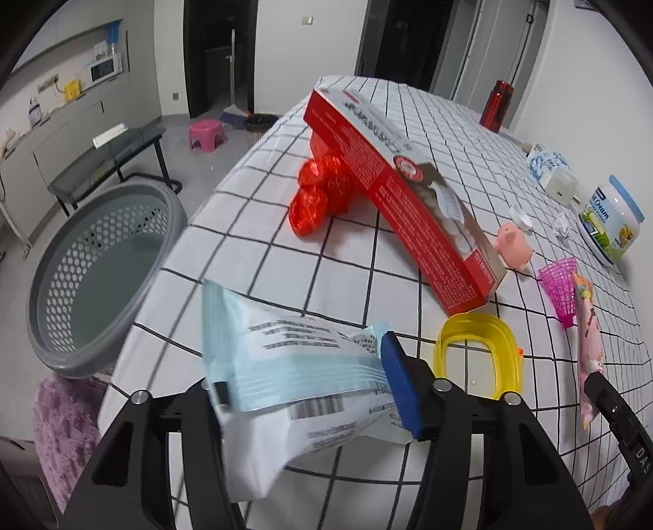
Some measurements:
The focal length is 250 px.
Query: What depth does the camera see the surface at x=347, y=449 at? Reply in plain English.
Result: Somewhere near 0.110 m.
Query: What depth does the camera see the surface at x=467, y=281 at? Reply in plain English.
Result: Somewhere near 0.141 m.
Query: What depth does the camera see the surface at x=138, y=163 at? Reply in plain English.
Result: Somewhere near 1.497 m.
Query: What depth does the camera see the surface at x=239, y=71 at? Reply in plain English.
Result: Somewhere near 1.658 m.
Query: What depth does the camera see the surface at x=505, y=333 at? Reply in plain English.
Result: Somewhere near 0.145 m.
